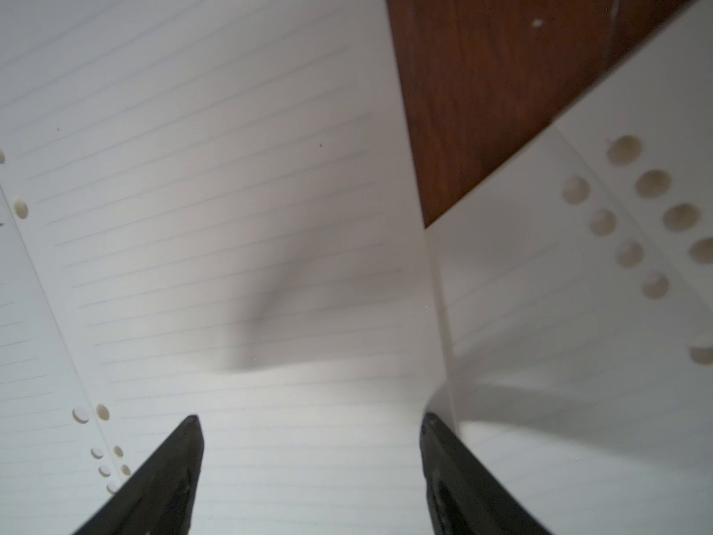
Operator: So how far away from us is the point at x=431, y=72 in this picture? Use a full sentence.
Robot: The estimated depth of the point at x=431, y=72 from the camera is 78 mm.
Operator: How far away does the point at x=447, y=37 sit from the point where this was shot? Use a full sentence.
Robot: From the lens, the point at x=447, y=37 is about 76 mm away.
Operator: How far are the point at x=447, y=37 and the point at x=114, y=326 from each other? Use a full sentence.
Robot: As the crow flies, the point at x=447, y=37 to the point at x=114, y=326 is 146 mm.
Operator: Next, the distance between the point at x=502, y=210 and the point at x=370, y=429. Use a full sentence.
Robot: Measured in 3D, the distance from the point at x=502, y=210 to the point at x=370, y=429 is 80 mm.
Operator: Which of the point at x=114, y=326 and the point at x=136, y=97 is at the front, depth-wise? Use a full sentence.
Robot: Of the point at x=136, y=97 and the point at x=114, y=326, the one nearer the lens is the point at x=136, y=97.
